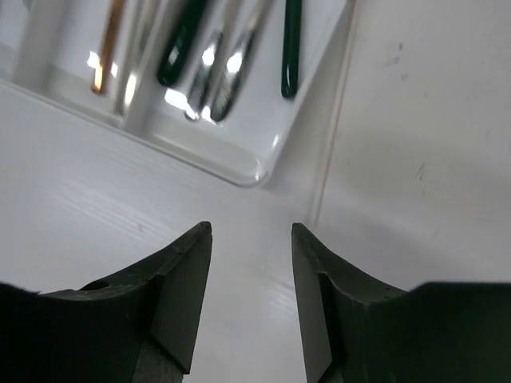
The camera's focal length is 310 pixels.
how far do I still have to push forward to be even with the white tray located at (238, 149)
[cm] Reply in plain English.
Roughly 9.8 cm.
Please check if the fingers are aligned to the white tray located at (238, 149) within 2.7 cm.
no
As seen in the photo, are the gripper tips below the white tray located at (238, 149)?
Yes.
